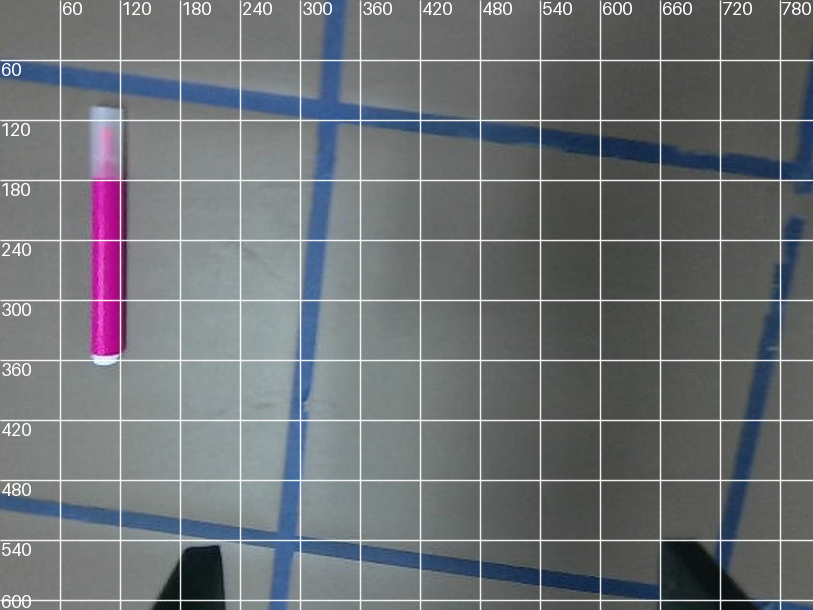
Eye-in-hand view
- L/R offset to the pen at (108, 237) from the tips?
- 0.154 meters left
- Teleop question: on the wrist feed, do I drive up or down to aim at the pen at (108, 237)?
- Up
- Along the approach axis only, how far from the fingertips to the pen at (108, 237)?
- Approx. 0.213 meters
